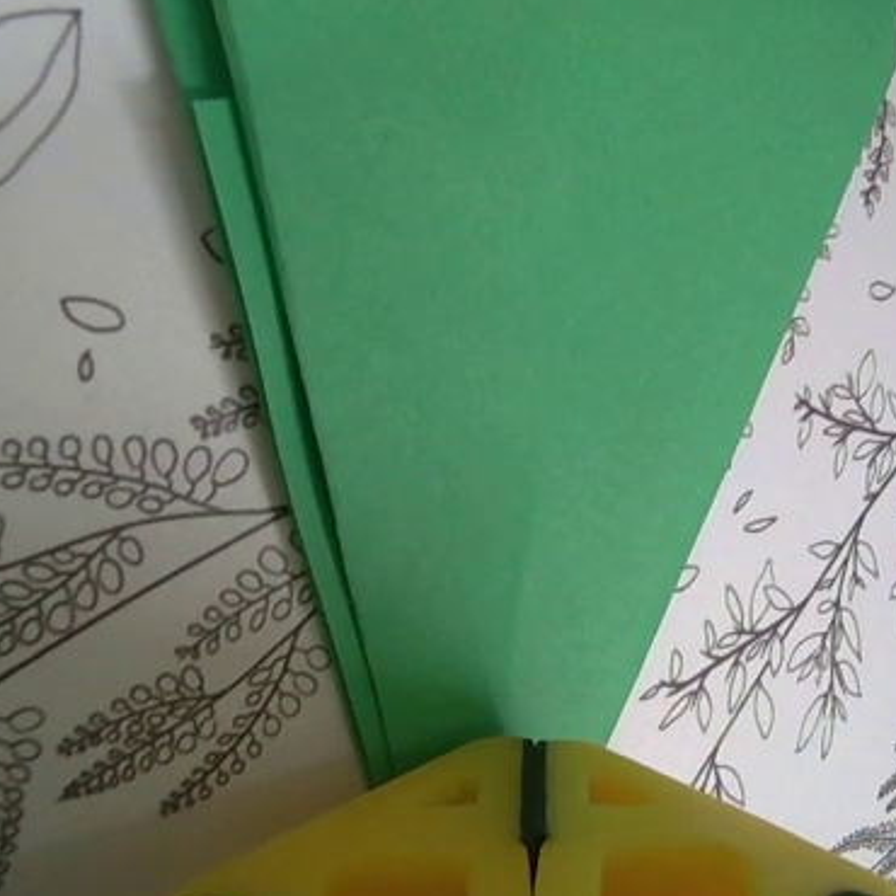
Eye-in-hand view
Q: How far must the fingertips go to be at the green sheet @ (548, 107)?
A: approximately 67 millimetres
